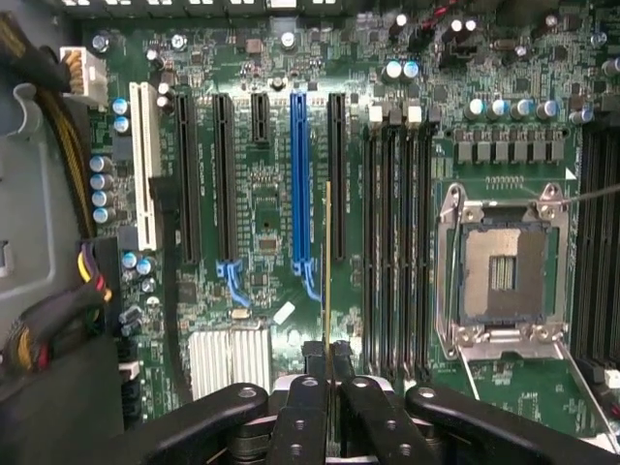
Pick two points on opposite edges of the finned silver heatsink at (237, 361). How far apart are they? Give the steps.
True span ~ 4.5 cm
Edges: (190, 365), (270, 359)
Span in pixels = sqrt((270 - 190)**2 + (365 - 359)**2) = 80 px
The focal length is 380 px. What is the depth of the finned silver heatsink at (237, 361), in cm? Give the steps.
Depth = focal length * true span / span in pixels = 380 * 4.5 / 80 = 21.4 cm
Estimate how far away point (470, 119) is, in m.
0.212
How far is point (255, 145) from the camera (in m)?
0.211
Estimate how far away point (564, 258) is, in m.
0.220
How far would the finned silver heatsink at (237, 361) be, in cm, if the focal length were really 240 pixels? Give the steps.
Depth = focal length * true span / span in pixels = 240 * 4.5 / 80 = 13.5 cm
